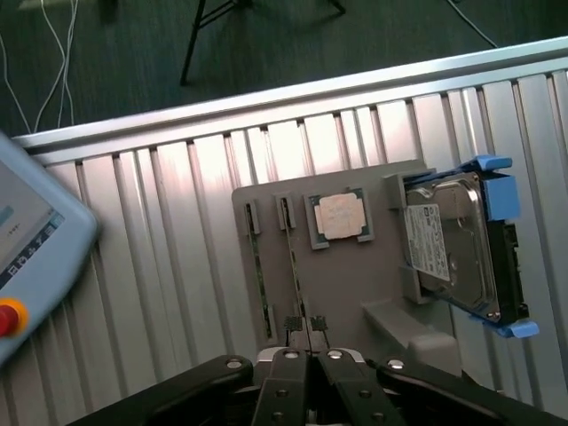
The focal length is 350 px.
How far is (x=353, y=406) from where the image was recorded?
7.7 cm

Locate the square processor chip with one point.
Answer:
[343, 216]

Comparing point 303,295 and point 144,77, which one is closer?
point 303,295

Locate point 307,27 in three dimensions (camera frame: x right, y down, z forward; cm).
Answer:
(8.6, -66.5, 121.2)

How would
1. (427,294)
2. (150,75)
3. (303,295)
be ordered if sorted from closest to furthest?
(427,294)
(303,295)
(150,75)

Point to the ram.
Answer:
(295,267)

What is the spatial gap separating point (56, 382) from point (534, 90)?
60.6cm

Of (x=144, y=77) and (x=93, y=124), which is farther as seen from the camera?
(x=144, y=77)

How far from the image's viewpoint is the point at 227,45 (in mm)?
1209

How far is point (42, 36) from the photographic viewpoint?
4.017 feet

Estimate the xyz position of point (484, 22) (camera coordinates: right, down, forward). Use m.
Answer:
(0.719, -0.697, 1.235)

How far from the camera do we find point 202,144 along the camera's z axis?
0.37 meters

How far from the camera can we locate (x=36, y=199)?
33.5 cm

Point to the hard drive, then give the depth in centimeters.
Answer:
(453, 248), 25.7 centimeters

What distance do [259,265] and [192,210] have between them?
93 millimetres

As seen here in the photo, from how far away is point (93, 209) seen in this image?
36.8cm

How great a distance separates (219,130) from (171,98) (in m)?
0.95

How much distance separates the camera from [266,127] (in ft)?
1.24

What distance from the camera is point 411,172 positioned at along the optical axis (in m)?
0.33

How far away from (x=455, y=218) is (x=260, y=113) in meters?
0.22
